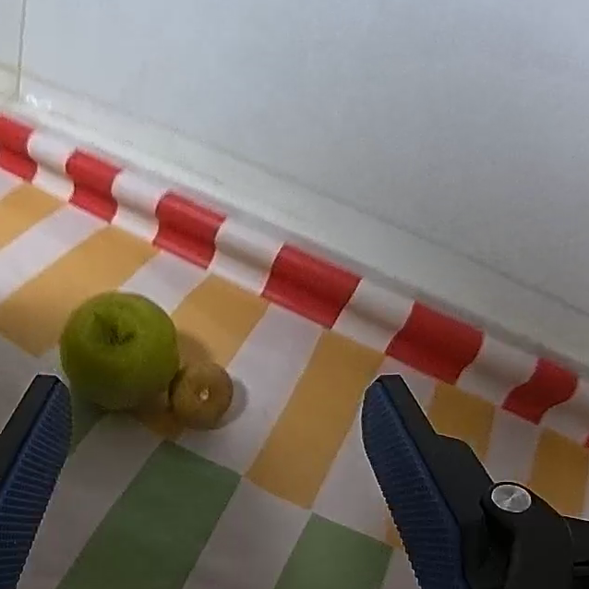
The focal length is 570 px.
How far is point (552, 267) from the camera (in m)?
0.26
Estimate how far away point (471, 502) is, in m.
0.07
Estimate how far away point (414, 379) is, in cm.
28.2
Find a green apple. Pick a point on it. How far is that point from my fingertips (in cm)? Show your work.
Where the fingertips would meet: at (221, 388), depth ≈ 12.9 cm
Green apple: at (118, 343), depth ≈ 21.5 cm
Forward = object depth − fingertip depth = 21.5 − 12.9 = 8.6 cm
Right of the fingertips ≈ -3.9 cm
Down from the fingertips ≈ 0.7 cm
Distance = √(forward² + right² + down²) = √(8.6² + (-3.9)² + 0.7²) = 9.5 cm
